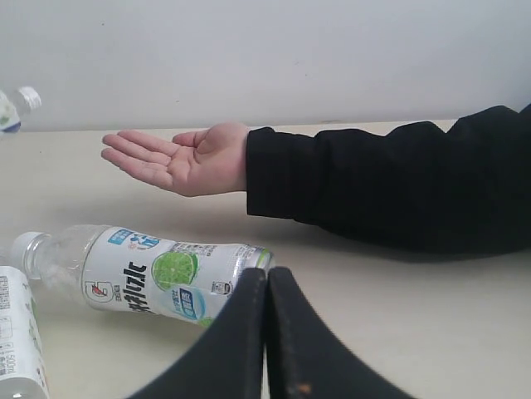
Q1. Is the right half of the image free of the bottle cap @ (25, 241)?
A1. Yes.

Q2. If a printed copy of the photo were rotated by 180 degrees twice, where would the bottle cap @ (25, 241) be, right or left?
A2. Left.

